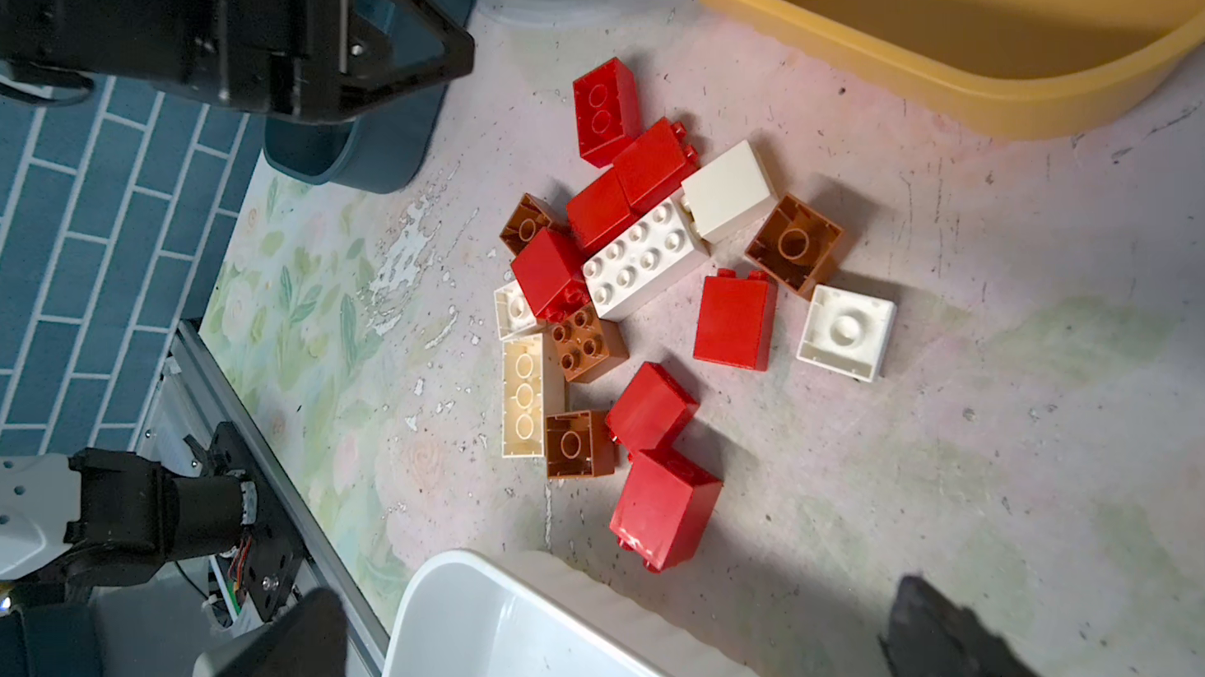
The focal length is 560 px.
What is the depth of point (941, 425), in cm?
22.0
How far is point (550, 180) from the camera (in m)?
0.369
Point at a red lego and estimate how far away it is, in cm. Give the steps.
Pixel: (739, 299)
Endpoints: (699, 312), (773, 322)
Span in the image = √((773 - 699)² + (322 - 312)²) = 75 px
Real span ≈ 3.4 cm
Distance from the camera = focal length · real span / span in the image = 560 · 3.4 / 75 = 25.4 cm
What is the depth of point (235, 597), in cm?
49.4
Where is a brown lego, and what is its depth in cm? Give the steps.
Pixel: (794, 241)
Endpoints: (764, 222), (832, 270)
Span in the image = √((832 - 764)² + (270 - 222)²) = 83 px
Real span ≈ 3.5 cm
Distance from the camera = focal length · real span / span in the image = 560 · 3.5 / 83 = 23.6 cm
